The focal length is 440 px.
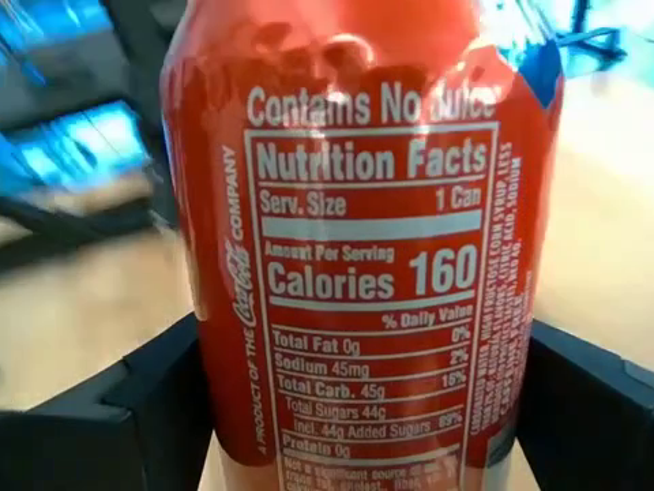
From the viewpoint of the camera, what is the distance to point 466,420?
0.232 ft

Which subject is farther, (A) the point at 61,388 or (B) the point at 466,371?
(A) the point at 61,388

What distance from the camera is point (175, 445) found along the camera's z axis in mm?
72

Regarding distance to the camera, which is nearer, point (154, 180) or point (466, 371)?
point (466, 371)

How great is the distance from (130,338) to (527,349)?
414 mm

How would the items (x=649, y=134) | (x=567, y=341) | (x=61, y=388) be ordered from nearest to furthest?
1. (x=567, y=341)
2. (x=649, y=134)
3. (x=61, y=388)

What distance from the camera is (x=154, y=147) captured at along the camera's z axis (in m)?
0.465

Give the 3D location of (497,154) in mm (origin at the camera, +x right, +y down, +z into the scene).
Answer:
(23, -12, 58)

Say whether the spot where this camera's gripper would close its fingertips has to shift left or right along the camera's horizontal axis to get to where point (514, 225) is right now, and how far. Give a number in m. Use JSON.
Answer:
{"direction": "right", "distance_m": 0.017}

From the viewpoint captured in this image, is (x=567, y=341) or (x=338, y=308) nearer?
(x=338, y=308)

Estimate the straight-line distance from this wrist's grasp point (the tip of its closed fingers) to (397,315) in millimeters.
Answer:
49

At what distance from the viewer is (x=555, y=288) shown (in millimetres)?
205

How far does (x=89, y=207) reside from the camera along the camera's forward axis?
58.4 centimetres

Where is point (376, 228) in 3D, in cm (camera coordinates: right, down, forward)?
(0.6, -0.2, 5.7)

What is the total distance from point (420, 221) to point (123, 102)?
461mm

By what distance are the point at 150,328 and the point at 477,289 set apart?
418mm

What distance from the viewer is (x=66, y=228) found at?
51.5 centimetres

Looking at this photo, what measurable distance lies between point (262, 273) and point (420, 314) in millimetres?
23

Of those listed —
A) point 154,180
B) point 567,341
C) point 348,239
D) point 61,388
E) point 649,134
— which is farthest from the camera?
point 154,180

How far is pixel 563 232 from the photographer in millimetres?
230

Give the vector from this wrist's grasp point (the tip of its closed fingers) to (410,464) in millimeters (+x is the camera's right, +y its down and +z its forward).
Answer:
(3, 16, -39)

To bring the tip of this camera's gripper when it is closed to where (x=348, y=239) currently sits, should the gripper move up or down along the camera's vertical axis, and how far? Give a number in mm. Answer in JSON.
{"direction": "up", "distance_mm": 19}

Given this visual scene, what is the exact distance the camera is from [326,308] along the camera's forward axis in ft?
0.201

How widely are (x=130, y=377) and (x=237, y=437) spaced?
22 millimetres

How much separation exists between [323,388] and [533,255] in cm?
3.9

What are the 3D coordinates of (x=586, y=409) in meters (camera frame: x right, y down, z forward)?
(0.041, 0.026, 0.070)

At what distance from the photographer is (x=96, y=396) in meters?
0.061
